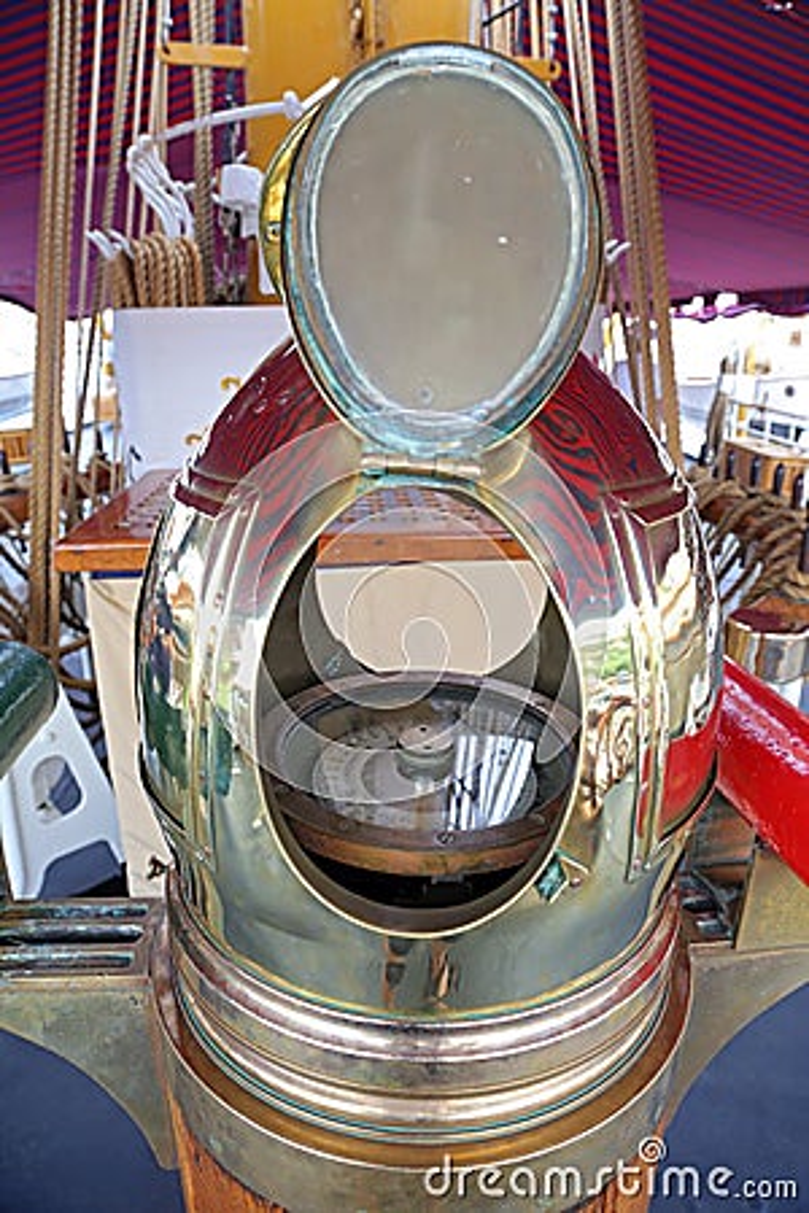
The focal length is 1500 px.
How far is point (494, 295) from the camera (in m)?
0.817
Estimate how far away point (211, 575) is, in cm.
90.7
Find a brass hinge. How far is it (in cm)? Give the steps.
Location: (419, 464)
Edges: (362, 462), (481, 470)
Apparent size = √((481 - 362)² + (470 - 462)²) = 119 px
True size ≈ 6.8 cm
Depth = focal length · true size / apparent size = 1500 · 6.8 / 119 = 85.7 cm
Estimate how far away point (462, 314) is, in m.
0.819
